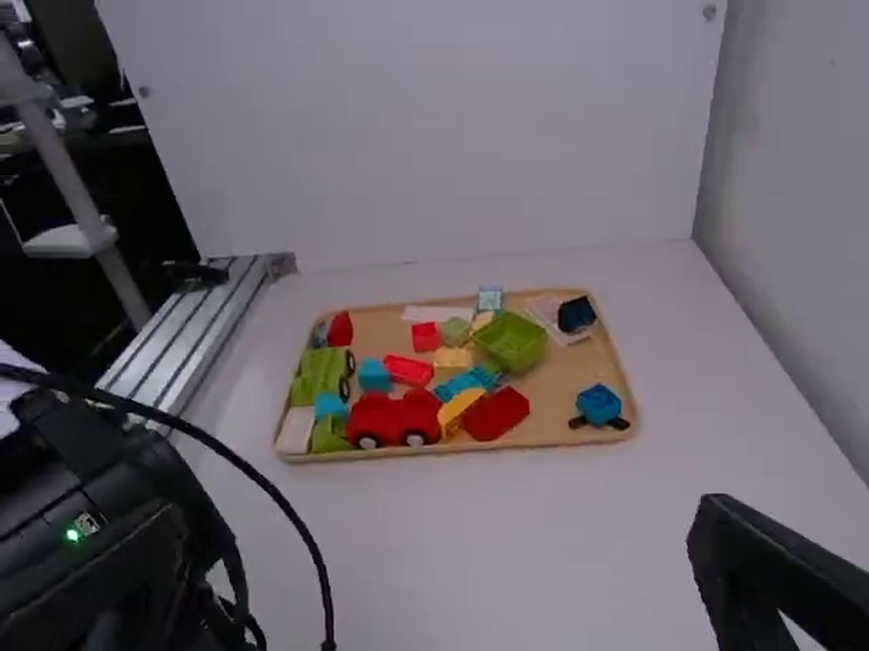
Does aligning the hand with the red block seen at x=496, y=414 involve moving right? yes
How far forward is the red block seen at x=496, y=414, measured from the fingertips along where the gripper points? 37.6 cm
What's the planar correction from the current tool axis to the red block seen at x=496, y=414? right by 5.8 cm and down by 23.5 cm
